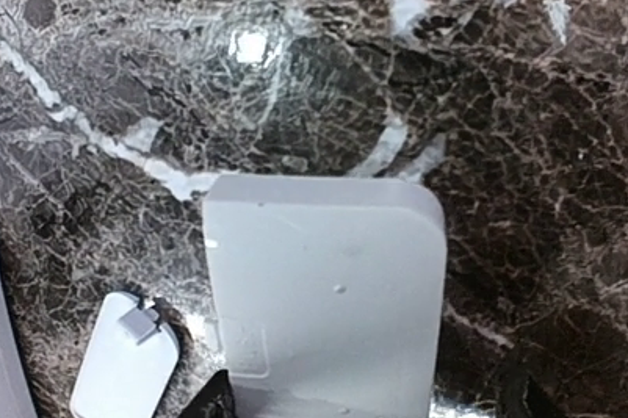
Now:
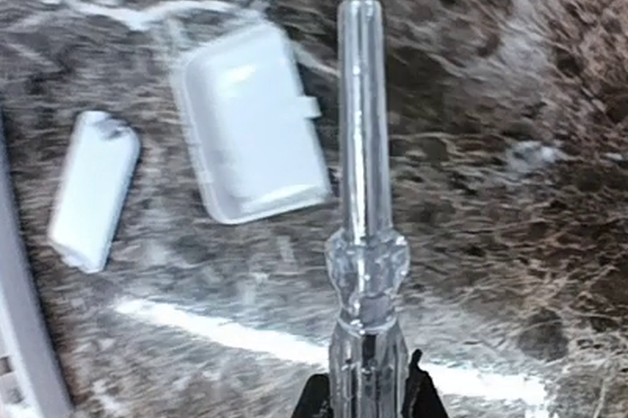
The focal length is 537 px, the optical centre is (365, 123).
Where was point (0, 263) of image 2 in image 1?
out of view
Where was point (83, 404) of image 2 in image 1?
out of view
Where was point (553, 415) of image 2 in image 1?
out of view
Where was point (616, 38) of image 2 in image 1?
out of view
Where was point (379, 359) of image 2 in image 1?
out of view
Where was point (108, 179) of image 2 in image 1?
[142, 379]
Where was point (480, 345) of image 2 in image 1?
out of view
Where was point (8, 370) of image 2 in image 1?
out of view
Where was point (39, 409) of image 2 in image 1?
out of view
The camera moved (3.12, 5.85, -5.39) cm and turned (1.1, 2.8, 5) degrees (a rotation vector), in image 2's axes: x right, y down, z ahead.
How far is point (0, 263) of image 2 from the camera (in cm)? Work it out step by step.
Same point in image 1: out of view, so can't triangulate
Estimated depth ≈ 18.0 cm
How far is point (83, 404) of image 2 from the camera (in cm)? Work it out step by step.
Same point in image 1: out of view, so can't triangulate
Estimated depth ≈ 19.2 cm
